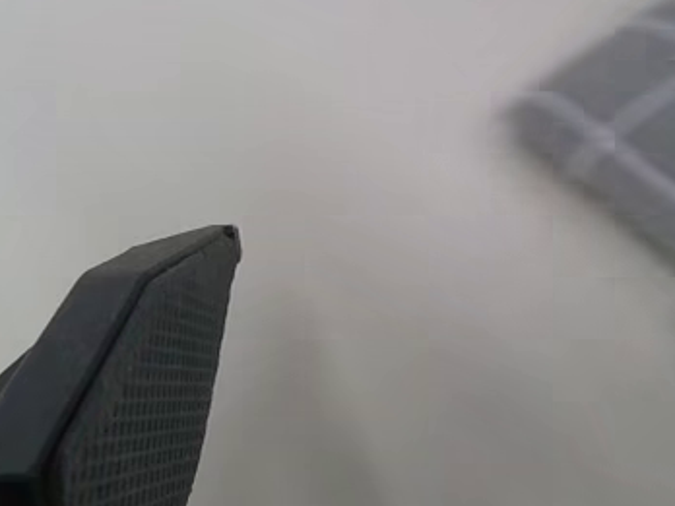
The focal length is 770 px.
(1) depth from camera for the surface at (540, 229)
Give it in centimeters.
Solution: 16.3
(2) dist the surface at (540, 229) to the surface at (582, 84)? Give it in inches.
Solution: 2.1
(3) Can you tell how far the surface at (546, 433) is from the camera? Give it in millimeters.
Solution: 128
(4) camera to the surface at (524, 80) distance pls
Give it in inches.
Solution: 7.7
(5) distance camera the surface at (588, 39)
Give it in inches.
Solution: 8.1
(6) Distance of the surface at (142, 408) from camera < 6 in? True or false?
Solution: True.
